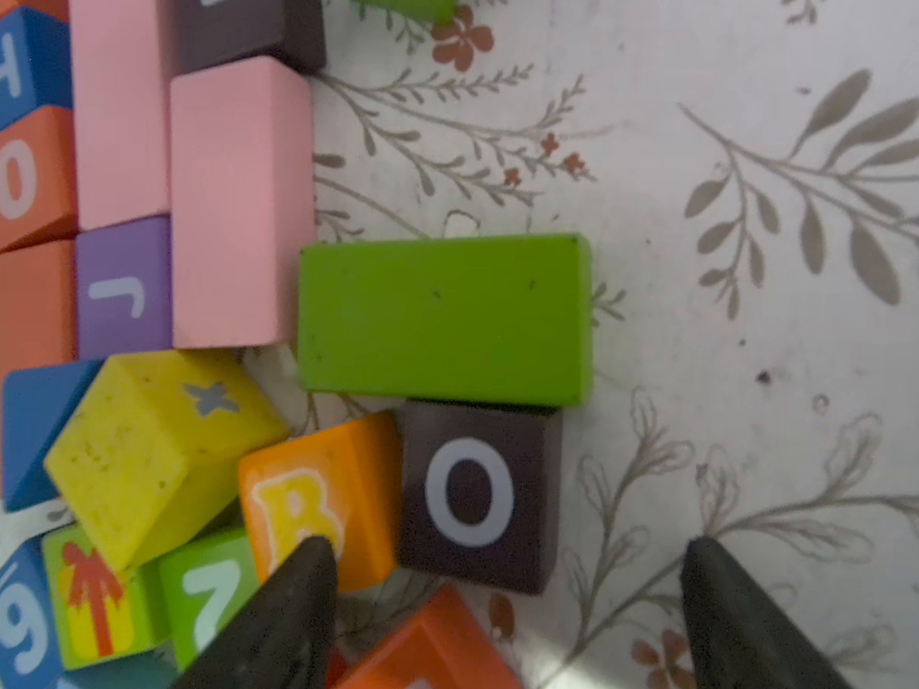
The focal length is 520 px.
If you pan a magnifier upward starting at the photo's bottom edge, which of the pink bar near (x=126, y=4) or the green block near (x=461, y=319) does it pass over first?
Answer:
The green block.
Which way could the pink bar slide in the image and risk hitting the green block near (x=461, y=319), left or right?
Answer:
Right.
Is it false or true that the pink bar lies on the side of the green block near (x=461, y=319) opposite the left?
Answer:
False.
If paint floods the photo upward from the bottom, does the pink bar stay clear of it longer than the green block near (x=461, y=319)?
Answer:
Yes.
